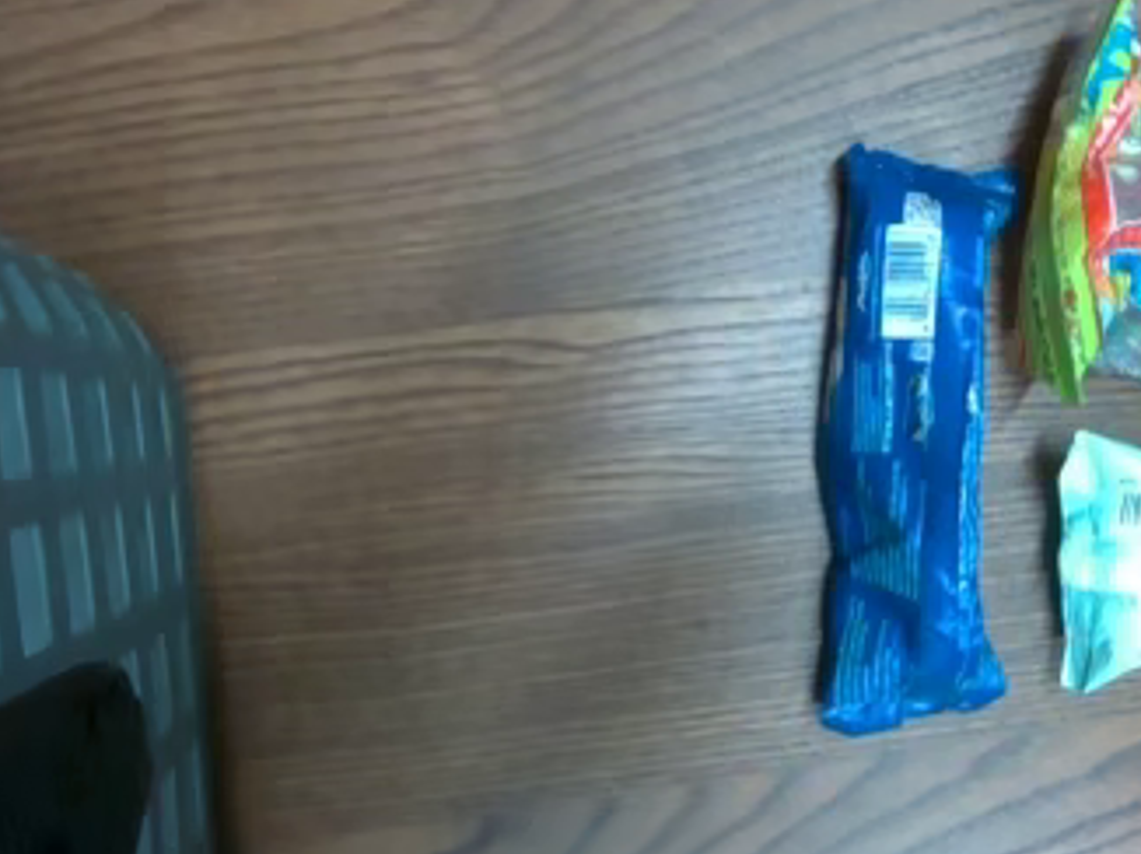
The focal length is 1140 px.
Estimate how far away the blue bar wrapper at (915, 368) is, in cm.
36.5
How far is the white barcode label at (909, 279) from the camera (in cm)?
36.6
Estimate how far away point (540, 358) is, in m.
0.383
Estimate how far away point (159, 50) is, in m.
0.382
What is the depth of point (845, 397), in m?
0.370
